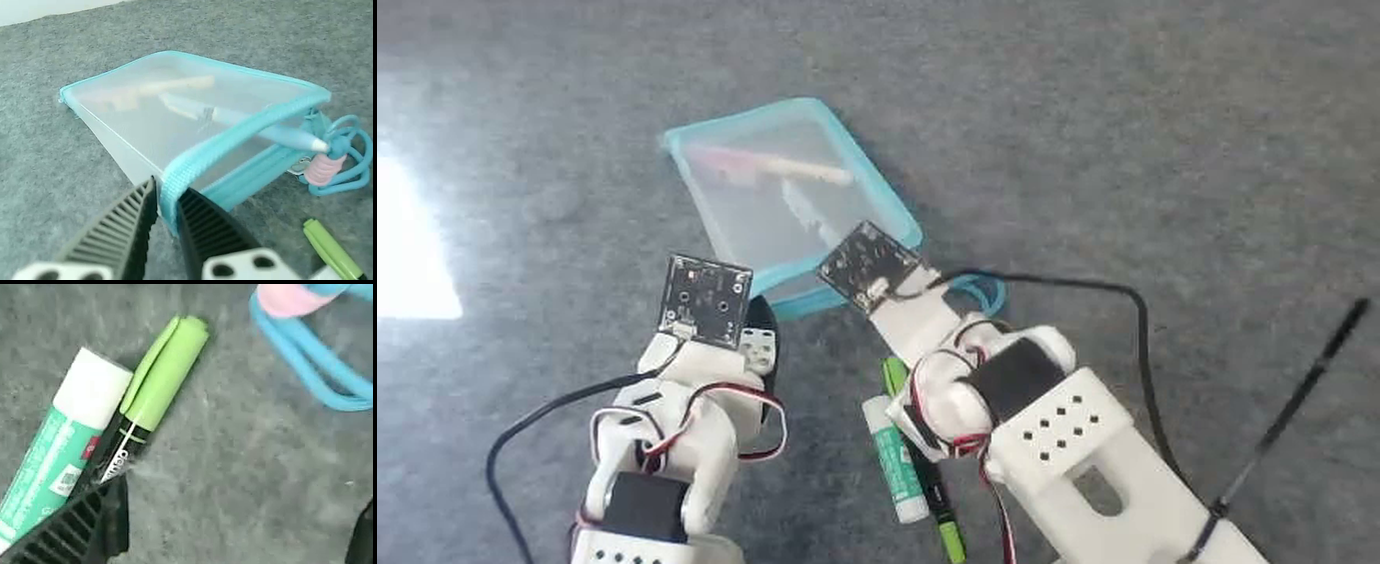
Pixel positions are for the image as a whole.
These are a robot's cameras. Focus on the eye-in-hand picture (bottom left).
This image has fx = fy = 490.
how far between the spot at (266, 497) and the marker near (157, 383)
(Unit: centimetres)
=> 6.1 cm.
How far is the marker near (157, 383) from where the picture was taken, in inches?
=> 6.8 in.
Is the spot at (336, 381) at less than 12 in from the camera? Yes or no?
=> Yes.
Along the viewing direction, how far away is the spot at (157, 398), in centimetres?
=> 17.2 cm.
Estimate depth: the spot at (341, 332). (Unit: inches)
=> 7.2 in.
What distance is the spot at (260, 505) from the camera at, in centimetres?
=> 18.9 cm.
